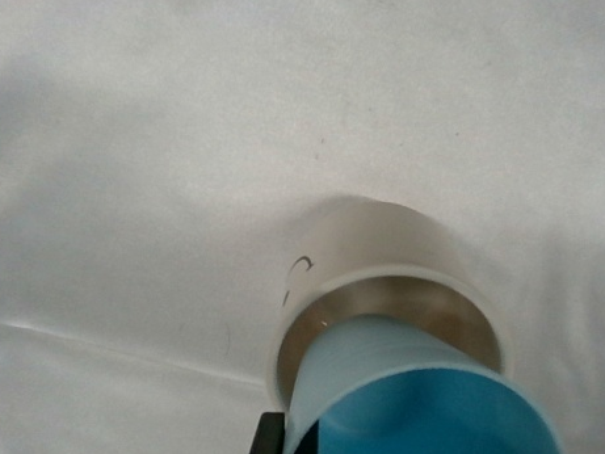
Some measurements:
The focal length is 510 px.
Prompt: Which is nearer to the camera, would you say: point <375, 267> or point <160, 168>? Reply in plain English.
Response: Comparing point <375, 267> and point <160, 168>, the smaller distance from the camera belongs to point <375, 267>.

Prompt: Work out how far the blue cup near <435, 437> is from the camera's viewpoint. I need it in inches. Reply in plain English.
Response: The range from the camera to the blue cup near <435, 437> is 7.3 inches.

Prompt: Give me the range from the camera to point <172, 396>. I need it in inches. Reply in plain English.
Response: From the look of it, point <172, 396> is 11.1 inches from the camera.

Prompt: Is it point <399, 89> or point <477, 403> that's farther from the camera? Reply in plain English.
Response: Comparing how far point <399, 89> and point <477, 403> are from the camera, the farther is point <399, 89>.

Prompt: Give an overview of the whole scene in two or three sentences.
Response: The view looks down on a pale, slightly creased surface that fills most of the frame. Toward the bottom right, a white cup with a dark mark on its side has a blue cup partly in front of its opening. Dark gripper tips are visible at the bottom edge, by the rim of the blue cup.

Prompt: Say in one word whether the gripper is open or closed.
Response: Closed

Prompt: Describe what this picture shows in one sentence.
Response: A light blue cup is held by dark gripper tips at the mouth of a white cup lying on a pale cloth-like surface.

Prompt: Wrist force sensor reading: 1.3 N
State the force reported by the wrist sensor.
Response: 1.3 N

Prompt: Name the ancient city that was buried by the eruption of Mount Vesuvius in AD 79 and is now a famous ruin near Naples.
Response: Pompeii

